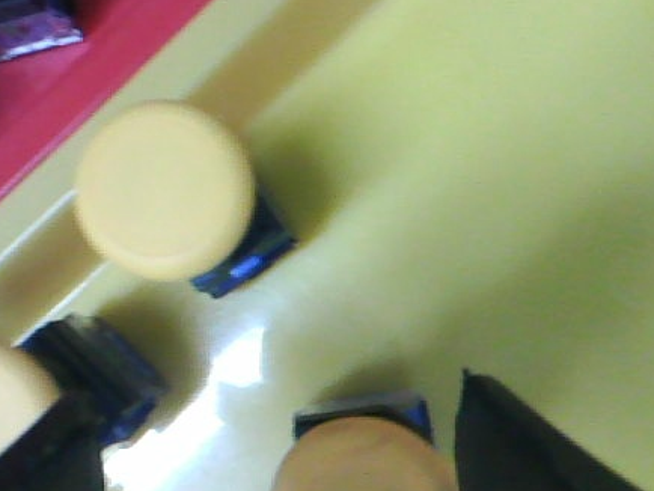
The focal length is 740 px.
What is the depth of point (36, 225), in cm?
20.6
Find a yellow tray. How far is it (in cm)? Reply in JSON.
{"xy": [492, 98], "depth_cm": 21.6}
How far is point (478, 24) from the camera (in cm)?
21.9
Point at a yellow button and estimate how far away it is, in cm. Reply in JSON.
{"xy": [163, 181], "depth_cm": 15.3}
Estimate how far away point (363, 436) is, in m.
0.144
